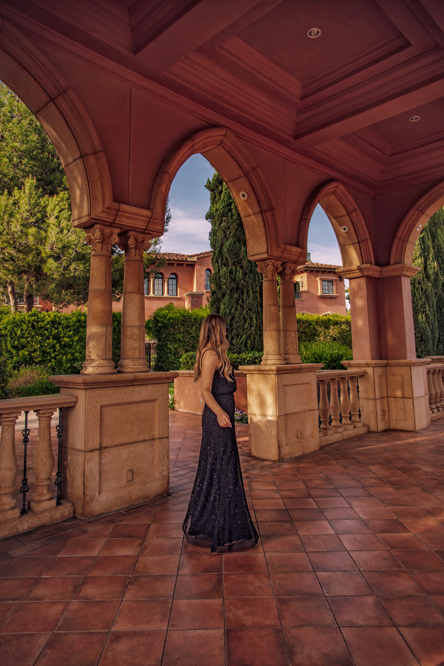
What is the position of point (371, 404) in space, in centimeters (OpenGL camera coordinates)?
(256, -122, -692)

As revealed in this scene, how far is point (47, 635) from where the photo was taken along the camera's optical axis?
196 centimetres

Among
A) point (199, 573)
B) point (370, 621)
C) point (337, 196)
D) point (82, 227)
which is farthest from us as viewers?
point (337, 196)

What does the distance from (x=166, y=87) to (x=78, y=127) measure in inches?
44.9

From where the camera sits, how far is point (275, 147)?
5395 millimetres

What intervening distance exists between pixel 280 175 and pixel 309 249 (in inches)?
1207

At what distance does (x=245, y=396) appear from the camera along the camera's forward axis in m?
8.24

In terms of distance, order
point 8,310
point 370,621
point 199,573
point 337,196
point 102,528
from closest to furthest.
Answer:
point 370,621, point 199,573, point 102,528, point 337,196, point 8,310

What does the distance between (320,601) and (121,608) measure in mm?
1078

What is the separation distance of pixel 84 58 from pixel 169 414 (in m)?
7.49

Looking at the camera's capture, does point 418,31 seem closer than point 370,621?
No

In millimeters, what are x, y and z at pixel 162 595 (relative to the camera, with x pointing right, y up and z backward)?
(-336, -1479, -2279)

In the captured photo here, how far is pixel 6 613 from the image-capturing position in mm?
2133

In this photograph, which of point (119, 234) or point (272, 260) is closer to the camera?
point (119, 234)

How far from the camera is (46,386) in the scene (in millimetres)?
10570

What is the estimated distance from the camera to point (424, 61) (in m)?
4.02

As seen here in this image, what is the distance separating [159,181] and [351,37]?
2.29 meters

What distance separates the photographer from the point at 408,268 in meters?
7.16

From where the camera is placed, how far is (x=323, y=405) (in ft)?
20.2

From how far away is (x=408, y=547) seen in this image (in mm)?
2801

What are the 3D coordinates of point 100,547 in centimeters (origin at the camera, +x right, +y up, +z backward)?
(-87, -153, -288)

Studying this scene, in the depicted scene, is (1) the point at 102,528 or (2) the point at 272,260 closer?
(1) the point at 102,528

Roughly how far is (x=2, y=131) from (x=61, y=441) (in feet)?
46.5
